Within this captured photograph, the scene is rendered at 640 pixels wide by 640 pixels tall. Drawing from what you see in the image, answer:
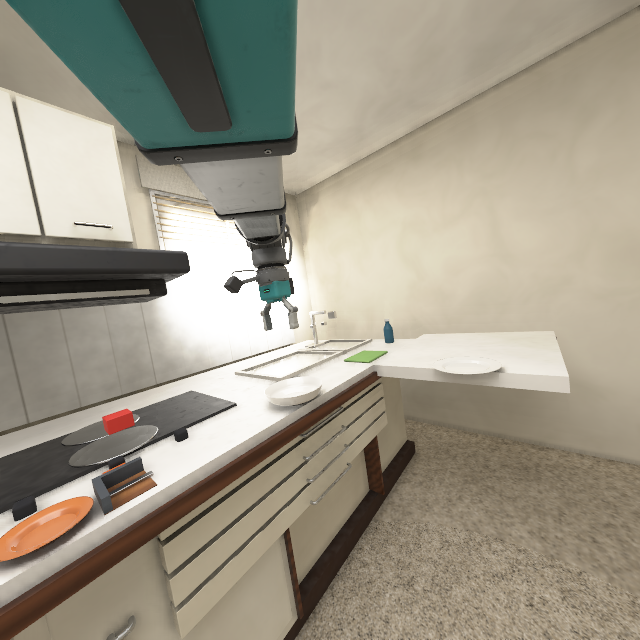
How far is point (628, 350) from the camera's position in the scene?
155.1cm

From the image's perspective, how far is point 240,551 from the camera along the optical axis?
2.589 feet

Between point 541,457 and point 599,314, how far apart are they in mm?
1041

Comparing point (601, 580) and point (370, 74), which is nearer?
point (601, 580)

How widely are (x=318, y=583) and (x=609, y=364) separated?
6.923 ft

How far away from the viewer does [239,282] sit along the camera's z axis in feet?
1.490

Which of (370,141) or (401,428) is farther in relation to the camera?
(370,141)

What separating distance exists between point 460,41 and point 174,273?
1.969 m

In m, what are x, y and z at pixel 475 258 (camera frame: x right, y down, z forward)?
(1.221, -0.483, 1.985)

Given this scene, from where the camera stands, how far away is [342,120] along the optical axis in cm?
188.7

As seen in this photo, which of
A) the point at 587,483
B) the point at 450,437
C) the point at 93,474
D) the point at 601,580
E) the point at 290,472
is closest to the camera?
the point at 93,474

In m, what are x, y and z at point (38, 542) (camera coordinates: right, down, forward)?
(-0.538, 0.426, 0.483)

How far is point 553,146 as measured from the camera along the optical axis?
1.624m

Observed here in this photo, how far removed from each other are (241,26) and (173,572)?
3.331ft

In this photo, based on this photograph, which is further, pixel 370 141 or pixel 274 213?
pixel 370 141

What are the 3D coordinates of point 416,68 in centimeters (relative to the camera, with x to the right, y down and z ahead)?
(58.5, -152.5, 153.2)

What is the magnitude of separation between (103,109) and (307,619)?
9.273 ft

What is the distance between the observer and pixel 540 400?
6.101 ft

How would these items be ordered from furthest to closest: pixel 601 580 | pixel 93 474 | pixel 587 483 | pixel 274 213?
pixel 587 483, pixel 601 580, pixel 93 474, pixel 274 213

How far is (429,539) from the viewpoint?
132.2cm

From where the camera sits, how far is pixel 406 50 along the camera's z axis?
1407 mm

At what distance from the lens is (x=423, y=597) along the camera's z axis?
1.079 metres

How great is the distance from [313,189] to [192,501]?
2984 mm
